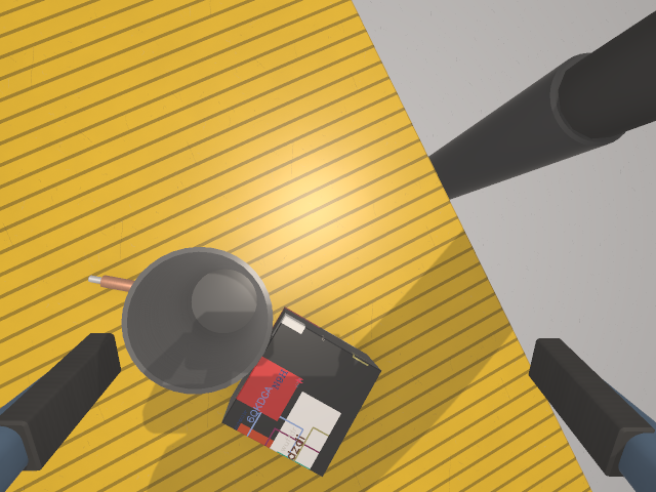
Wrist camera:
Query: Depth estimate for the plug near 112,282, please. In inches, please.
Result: 11.9
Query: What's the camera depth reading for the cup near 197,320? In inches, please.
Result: 12.4
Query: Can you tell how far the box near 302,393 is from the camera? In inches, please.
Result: 10.9
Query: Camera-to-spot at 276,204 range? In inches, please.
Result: 13.0
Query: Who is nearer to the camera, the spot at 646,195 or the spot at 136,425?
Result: spot at 136,425
